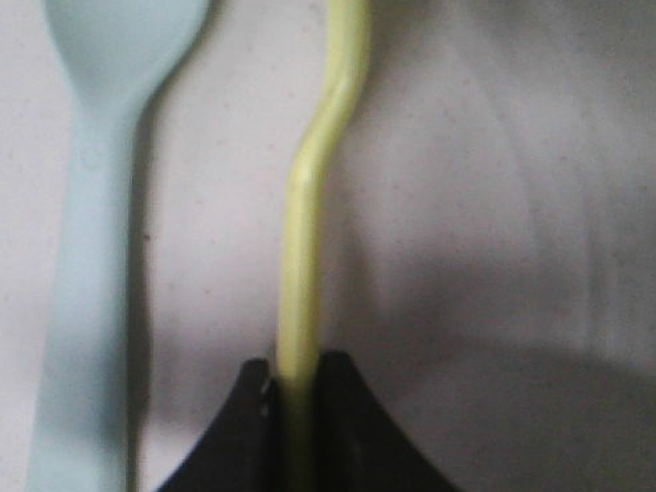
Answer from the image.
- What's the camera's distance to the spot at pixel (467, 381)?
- It's roughly 12 centimetres from the lens.
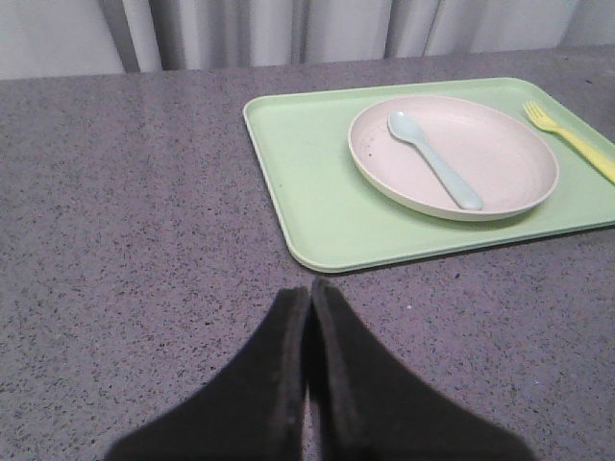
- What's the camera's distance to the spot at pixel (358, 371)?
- It's roughly 8 centimetres from the lens.
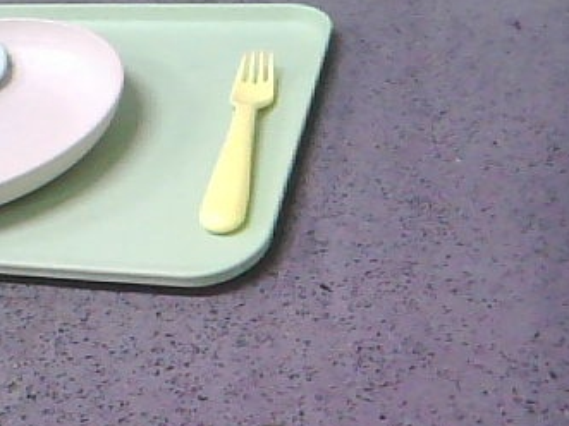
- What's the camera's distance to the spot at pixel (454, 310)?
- It's roughly 35 centimetres from the lens.
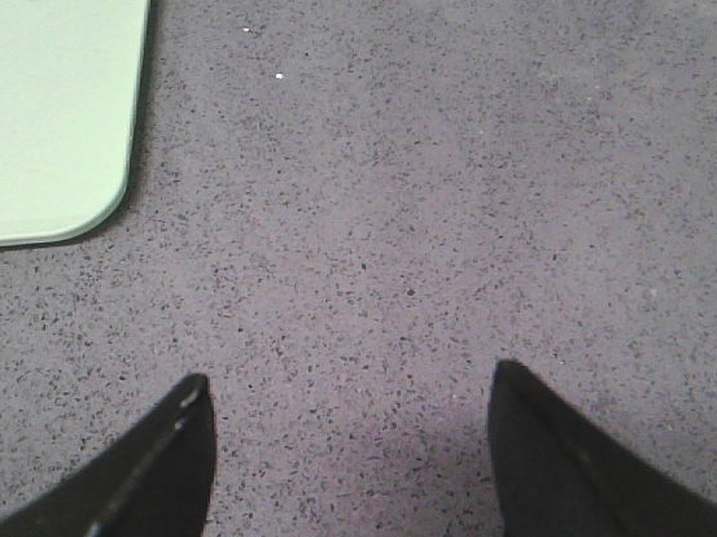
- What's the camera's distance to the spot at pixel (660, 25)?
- It's roughly 40 centimetres from the lens.
